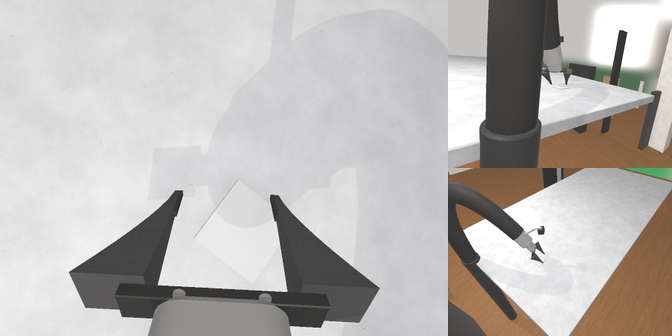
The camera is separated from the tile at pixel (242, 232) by 17.2 centimeters.
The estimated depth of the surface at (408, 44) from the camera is 20.6 centimeters.
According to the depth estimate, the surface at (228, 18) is 19.0 centimeters from the camera.
